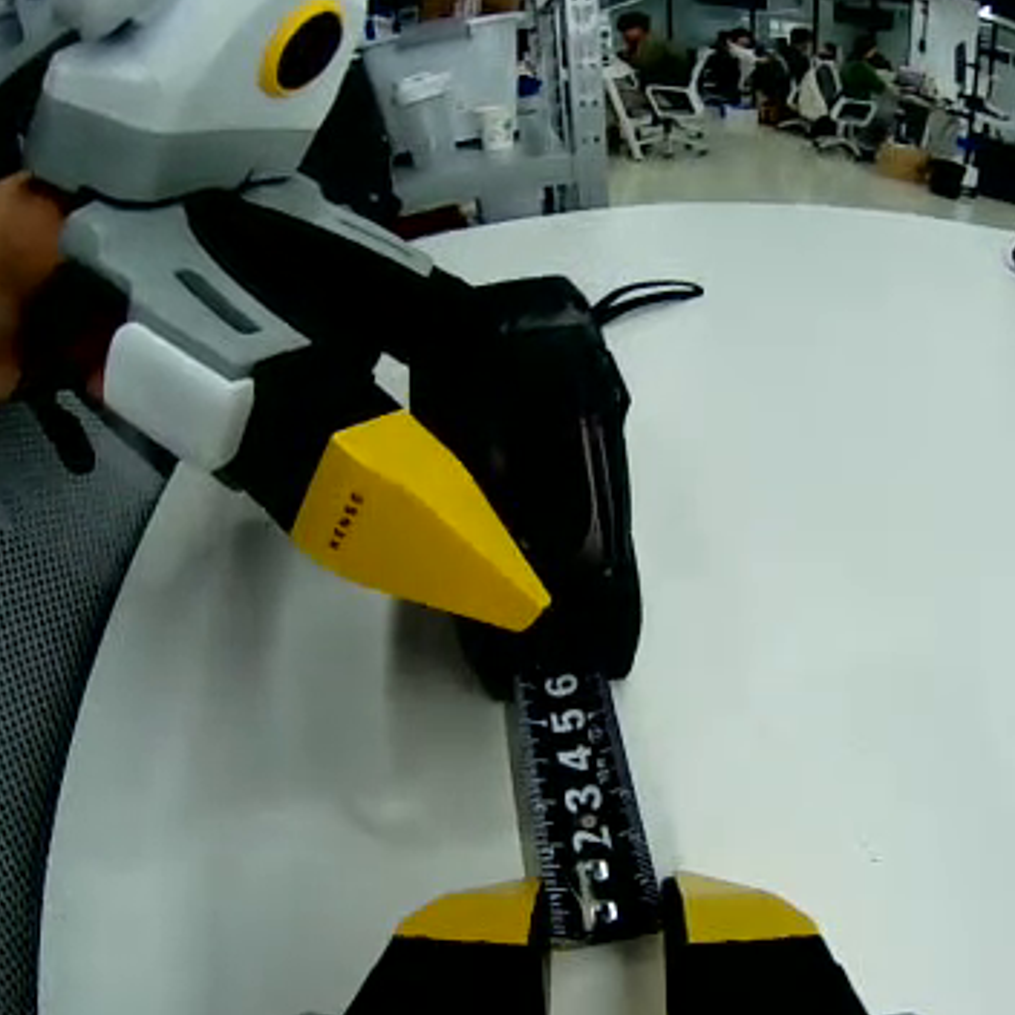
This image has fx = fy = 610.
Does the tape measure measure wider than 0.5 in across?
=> yes
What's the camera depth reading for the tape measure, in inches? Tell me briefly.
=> The tape measure sits 4.9 in from the camera.
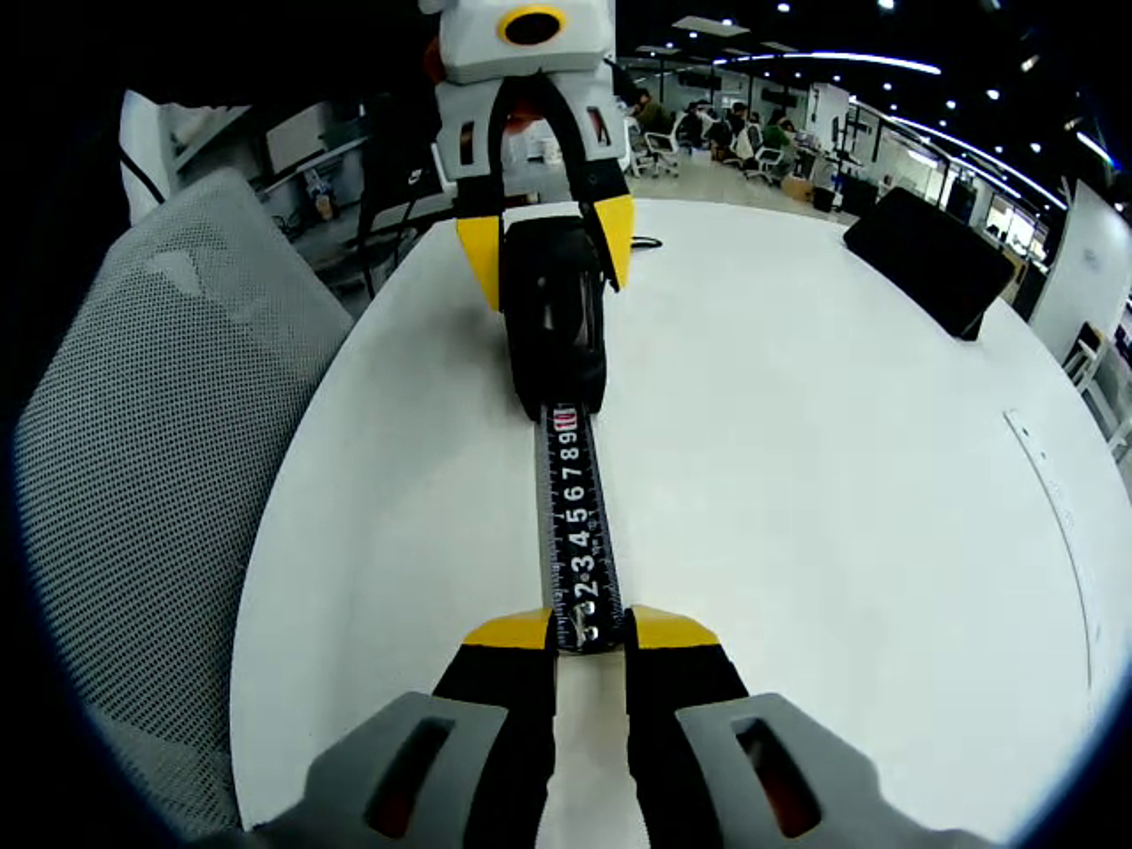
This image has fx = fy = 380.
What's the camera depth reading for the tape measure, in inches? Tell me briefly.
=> The tape measure sits 5.0 in from the camera.
